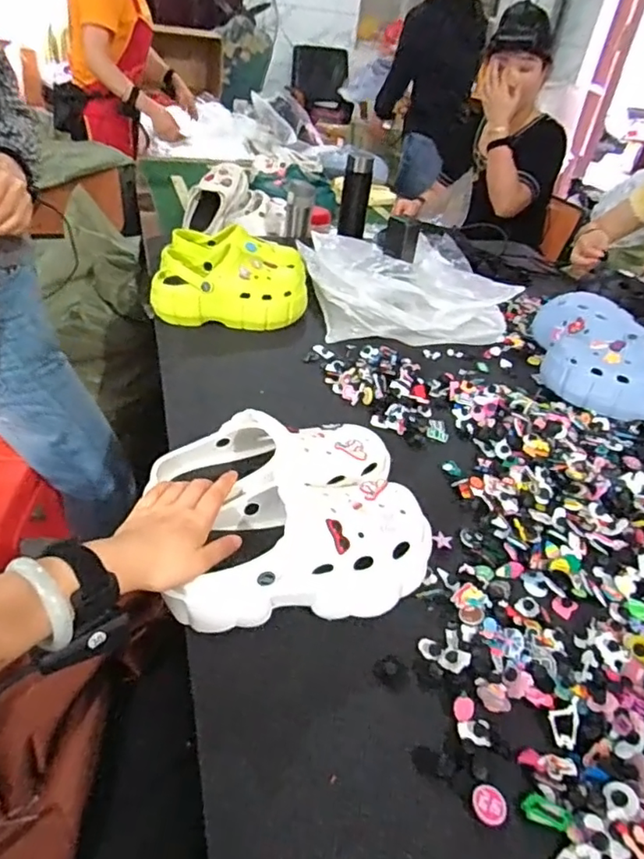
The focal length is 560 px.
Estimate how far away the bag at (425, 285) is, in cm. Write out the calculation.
Endpoints: (312, 287), (524, 290)
Physical span ~ 41.4 cm
Apparent span = sqrt((524 - 312)**2 + (290 - 287)**2) = 212 px
Distance = focal length * physical span / apparent span = 560 * 41.4 / 212 = 109.4 cm
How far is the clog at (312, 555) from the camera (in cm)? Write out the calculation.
Endpoints: (164, 594), (427, 569)
Physical span ~ 24.6 cm
Apparent span = sqrt((427 - 164)**2 + (594 - 569)**2) = 264 px
Distance = focal length * physical span / apparent span = 560 * 24.6 / 264 = 52.2 cm
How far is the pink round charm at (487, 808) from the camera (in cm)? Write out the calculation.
Endpoints: (489, 784), (489, 827)
Physical span ~ 3.2 cm
Apparent span = 827 - 784 = 43 px
Distance = focal length * physical span / apparent span = 560 * 3.2 / 43 = 41.7 cm
